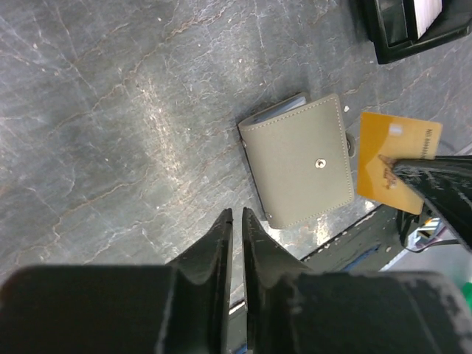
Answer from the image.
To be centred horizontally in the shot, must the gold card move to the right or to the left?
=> left
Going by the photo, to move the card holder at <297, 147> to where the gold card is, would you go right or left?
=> right
